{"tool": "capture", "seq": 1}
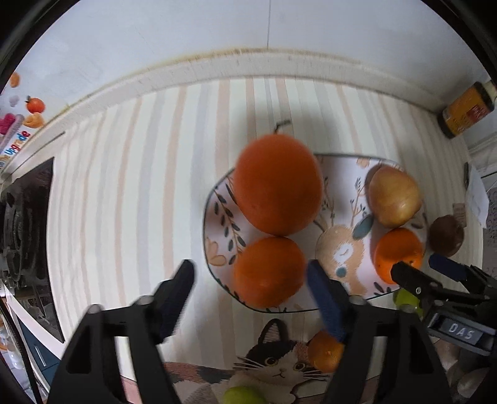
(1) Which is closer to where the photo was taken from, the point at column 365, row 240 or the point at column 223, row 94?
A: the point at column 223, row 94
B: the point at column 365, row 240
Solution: B
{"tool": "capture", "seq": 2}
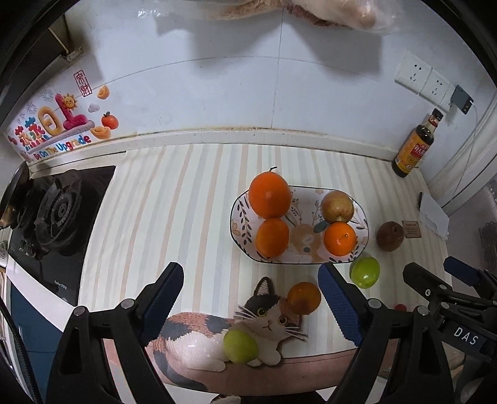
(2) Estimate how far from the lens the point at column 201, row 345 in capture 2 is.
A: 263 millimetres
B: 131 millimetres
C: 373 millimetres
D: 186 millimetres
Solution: A
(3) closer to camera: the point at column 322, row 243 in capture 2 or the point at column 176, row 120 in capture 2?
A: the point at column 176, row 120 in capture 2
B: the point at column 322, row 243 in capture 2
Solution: B
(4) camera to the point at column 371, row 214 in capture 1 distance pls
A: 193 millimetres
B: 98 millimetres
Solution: A
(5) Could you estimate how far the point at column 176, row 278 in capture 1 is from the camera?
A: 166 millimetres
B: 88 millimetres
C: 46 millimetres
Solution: B
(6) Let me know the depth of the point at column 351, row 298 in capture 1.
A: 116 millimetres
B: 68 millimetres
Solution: B
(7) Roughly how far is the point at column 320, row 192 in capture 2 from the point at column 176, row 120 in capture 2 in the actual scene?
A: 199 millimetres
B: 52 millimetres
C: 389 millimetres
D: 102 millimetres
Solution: C
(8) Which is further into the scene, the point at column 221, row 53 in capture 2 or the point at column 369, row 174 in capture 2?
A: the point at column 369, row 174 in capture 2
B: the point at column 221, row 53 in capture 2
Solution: A
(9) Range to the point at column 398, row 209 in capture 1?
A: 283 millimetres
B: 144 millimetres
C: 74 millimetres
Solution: B
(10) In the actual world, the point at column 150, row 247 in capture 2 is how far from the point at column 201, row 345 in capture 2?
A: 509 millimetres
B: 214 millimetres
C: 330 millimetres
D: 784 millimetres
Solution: B
